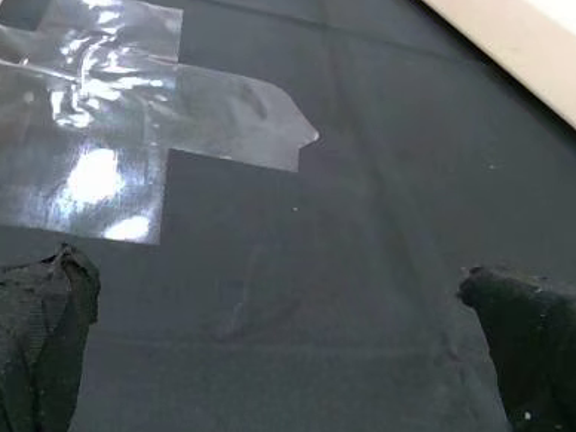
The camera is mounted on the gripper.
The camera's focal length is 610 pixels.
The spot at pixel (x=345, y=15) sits 32cm from the camera.
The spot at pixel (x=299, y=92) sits 25cm from the camera.
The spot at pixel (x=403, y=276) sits 19cm from the camera.
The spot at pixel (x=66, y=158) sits 19cm from the camera.
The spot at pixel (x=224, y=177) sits 20cm from the camera.
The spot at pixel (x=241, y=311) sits 16cm from the camera.
